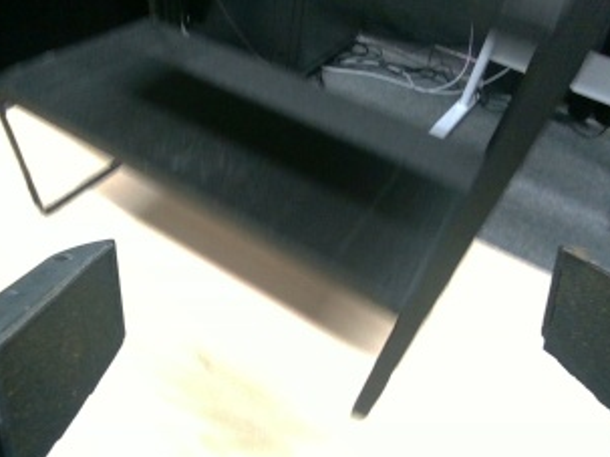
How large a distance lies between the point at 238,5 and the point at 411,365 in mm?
1750

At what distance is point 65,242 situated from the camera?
493 millimetres

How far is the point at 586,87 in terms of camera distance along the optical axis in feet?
5.651

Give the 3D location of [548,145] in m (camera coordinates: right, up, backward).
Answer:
(1.037, 0.353, -1.889)

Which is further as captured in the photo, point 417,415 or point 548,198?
point 548,198

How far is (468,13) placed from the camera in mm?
2265

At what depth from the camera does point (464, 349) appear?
466 millimetres

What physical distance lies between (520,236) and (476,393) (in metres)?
1.185

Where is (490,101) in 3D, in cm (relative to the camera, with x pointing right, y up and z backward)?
(89.1, 61.2, -212.9)

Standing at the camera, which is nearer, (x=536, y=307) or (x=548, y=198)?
(x=536, y=307)

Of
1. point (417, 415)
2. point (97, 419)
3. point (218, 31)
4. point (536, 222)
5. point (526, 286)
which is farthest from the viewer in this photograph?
point (218, 31)

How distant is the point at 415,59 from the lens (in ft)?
7.914

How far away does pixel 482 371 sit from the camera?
1.477 ft

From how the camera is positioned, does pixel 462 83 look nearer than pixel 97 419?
No

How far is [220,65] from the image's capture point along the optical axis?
0.474m

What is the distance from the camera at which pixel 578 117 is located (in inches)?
82.10

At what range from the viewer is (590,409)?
436mm

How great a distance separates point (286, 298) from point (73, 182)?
327 millimetres

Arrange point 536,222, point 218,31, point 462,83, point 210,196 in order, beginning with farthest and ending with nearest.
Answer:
point 462,83, point 218,31, point 536,222, point 210,196

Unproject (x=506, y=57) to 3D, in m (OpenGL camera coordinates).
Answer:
(0.833, 0.710, -1.827)

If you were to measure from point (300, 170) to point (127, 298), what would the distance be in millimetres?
239

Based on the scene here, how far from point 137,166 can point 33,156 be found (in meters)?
0.345

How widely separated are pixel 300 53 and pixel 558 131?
3.968 ft
